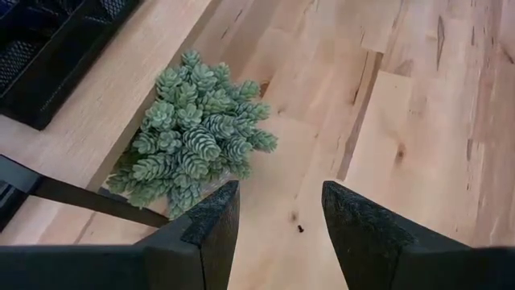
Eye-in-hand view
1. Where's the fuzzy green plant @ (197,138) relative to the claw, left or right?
Left.
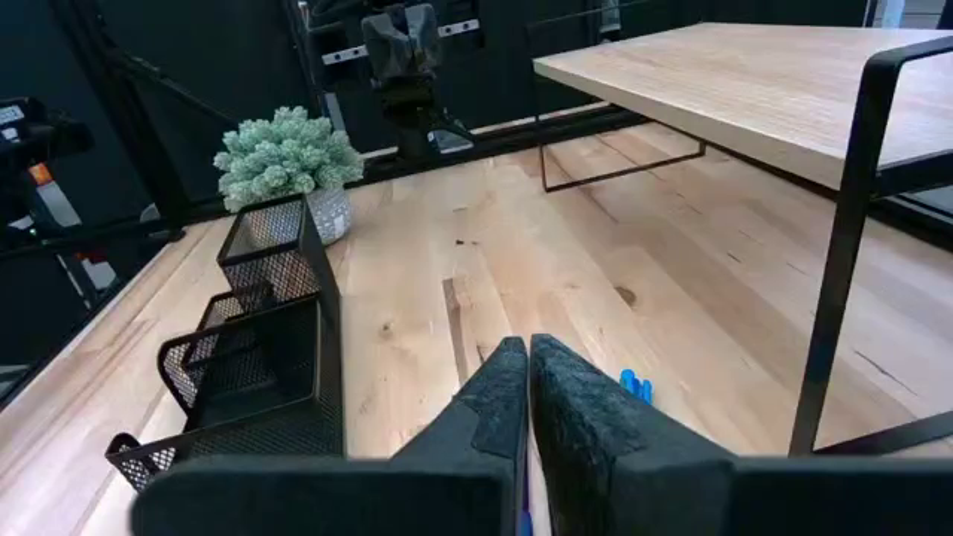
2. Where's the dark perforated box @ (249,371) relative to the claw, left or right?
Left.
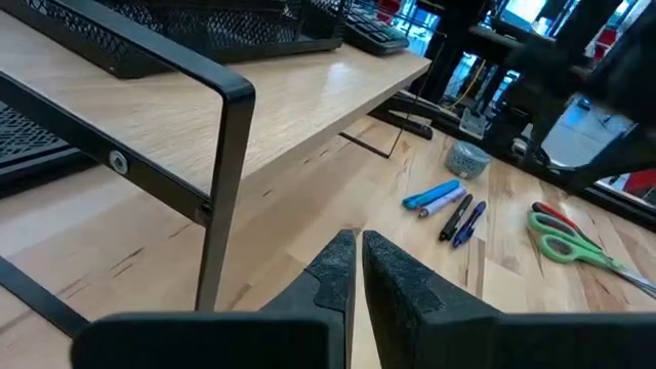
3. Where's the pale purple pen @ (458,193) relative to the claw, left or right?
Right.
